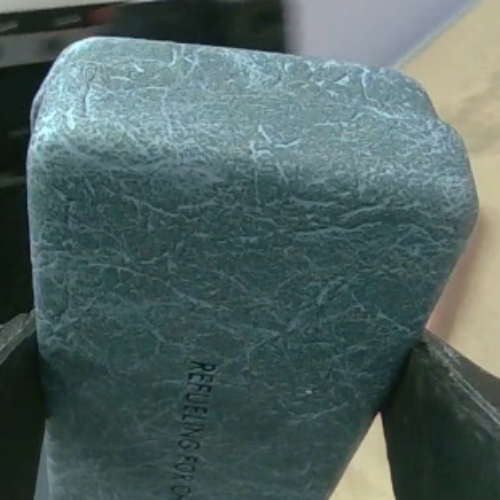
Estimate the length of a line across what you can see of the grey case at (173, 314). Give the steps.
True size ≈ 6.2 cm
Edges: (35, 298), (415, 342)
Size in pixels = √((415 - 35)² + (342 - 298)²) = 383 px
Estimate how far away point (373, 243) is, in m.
0.102
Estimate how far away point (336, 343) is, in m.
0.115
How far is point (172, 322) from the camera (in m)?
0.114
